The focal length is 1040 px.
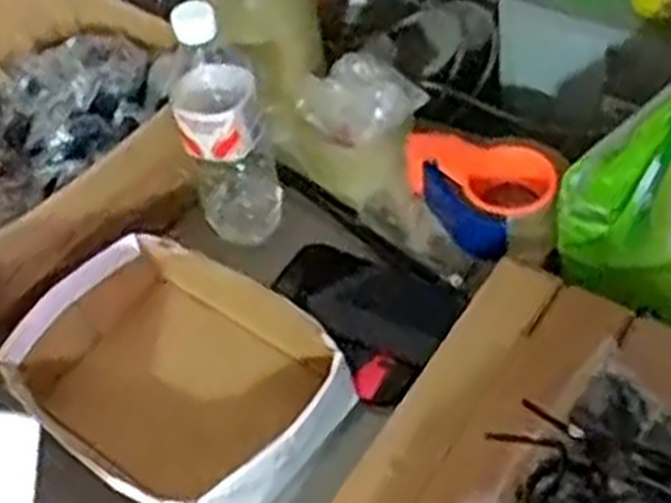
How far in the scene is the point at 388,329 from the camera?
854 millimetres

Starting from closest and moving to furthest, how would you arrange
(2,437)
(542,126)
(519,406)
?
1. (2,437)
2. (519,406)
3. (542,126)

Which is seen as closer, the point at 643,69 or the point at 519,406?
the point at 519,406

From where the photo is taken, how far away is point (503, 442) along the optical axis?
2.184ft

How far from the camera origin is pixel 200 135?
33.32 inches

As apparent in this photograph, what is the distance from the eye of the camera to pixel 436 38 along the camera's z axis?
3.910 feet

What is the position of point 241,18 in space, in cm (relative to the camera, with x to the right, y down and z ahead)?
(-8.3, -20.7, 93.2)

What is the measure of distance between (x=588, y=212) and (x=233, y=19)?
359 millimetres

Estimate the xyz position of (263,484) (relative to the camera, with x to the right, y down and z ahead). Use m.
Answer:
(-0.048, 0.157, 0.702)

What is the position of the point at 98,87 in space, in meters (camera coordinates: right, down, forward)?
(-0.209, -0.145, 0.932)

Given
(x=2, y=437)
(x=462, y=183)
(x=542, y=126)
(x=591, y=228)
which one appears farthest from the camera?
(x=542, y=126)

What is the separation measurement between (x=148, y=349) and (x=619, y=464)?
1.305 ft

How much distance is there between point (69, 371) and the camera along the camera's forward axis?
0.828m

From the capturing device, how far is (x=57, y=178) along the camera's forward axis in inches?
34.58

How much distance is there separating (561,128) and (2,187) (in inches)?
23.08

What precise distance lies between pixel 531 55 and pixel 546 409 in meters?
0.485

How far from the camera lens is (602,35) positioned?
968mm

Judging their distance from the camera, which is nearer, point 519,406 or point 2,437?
point 2,437

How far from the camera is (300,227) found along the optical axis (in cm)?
95.1

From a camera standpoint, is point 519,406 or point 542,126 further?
point 542,126

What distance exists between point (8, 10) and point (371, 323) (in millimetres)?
569

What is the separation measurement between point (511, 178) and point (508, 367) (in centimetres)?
27.2

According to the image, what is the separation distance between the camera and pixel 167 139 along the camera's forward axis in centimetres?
91.9
